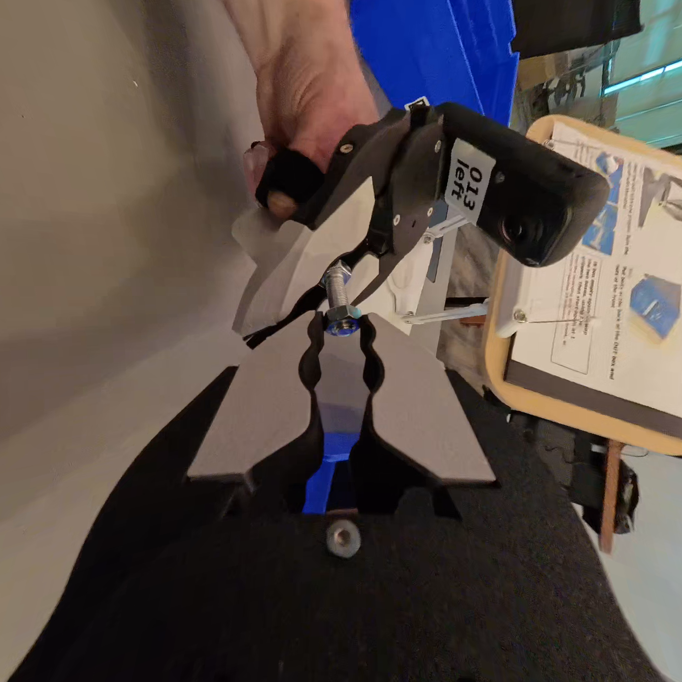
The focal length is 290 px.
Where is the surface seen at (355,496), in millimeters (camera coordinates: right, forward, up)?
(16, 318, -173)

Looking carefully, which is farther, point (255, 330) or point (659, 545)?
point (659, 545)

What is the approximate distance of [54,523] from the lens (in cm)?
16.5

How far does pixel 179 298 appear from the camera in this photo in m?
0.206

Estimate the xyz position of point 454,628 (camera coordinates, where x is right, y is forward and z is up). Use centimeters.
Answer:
(1.6, 4.0, -4.0)

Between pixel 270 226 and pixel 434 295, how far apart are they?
1.476ft

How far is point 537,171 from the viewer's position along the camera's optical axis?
0.126 m

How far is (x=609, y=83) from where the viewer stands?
3972 mm

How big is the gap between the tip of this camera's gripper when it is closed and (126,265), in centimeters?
14.7

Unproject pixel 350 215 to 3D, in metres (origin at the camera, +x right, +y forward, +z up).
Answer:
(0.004, 0.132, 0.058)

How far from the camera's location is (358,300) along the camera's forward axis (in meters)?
0.182

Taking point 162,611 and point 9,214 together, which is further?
point 9,214

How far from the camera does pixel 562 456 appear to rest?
1353 millimetres

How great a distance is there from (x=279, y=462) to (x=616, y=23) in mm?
1418

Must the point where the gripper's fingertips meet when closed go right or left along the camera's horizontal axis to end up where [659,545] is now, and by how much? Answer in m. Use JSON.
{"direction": "right", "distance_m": 3.211}

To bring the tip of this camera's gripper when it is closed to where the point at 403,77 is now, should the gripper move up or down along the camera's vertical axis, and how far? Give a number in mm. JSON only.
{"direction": "up", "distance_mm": 302}

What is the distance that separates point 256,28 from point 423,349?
0.641 ft

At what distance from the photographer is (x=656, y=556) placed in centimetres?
288.3

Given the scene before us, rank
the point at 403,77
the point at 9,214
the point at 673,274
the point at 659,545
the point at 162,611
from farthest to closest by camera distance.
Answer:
the point at 659,545 → the point at 403,77 → the point at 673,274 → the point at 9,214 → the point at 162,611

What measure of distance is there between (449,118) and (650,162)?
1.128 ft

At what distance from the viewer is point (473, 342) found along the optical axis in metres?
3.117

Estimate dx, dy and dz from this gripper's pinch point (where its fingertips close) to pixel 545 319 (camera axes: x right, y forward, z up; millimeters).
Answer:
(194, 130, 9)

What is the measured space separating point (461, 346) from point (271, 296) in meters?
3.006

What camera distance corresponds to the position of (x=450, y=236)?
57.5 centimetres

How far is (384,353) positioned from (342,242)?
0.066m

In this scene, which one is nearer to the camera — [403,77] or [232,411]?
[232,411]

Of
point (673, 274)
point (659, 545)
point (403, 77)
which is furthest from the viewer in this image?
point (659, 545)
